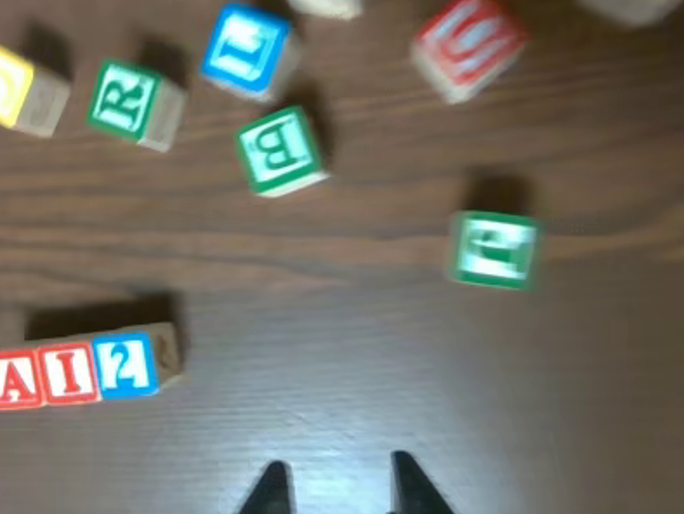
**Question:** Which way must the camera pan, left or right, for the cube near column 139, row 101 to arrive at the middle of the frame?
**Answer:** left

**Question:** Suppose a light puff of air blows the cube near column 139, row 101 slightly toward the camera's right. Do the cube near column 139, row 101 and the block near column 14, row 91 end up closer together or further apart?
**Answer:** further apart

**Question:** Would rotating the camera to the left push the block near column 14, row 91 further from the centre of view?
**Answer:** no

